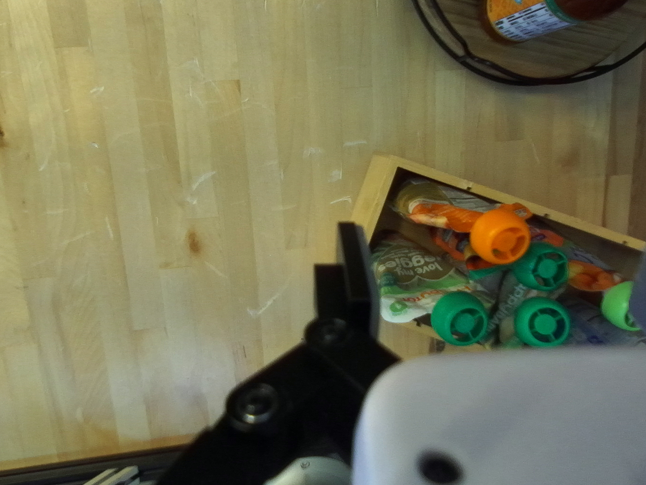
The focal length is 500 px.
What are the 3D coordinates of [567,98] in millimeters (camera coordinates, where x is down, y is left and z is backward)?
(-131, -222, -461)

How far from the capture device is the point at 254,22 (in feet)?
1.306

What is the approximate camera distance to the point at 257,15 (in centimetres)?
39.7

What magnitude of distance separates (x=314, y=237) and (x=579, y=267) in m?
0.210

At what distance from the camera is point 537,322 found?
0.315 metres

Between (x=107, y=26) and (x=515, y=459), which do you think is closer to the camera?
(x=515, y=459)

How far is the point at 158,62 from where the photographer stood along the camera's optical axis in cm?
39.2

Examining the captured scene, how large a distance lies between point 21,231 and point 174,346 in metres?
0.162

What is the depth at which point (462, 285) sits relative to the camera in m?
0.354

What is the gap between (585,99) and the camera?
1.523 feet

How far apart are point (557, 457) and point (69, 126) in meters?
0.417

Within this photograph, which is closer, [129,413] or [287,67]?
[287,67]

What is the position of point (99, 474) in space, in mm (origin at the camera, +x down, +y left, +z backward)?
(213, 205, -451)

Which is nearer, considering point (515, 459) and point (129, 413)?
point (515, 459)

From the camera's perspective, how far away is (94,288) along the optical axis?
42.5 cm

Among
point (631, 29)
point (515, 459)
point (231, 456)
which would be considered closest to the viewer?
point (515, 459)

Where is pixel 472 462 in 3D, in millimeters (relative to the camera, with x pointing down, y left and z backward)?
(32, -21, -73)

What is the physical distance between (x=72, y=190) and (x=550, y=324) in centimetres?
37.0

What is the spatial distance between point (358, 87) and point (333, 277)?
0.314 meters

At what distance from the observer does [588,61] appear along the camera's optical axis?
0.450m

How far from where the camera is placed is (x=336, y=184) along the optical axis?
1.450 ft

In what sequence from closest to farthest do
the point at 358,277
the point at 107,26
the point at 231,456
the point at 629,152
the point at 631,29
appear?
the point at 231,456 < the point at 358,277 < the point at 107,26 < the point at 631,29 < the point at 629,152

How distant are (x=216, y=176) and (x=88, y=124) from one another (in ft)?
0.358
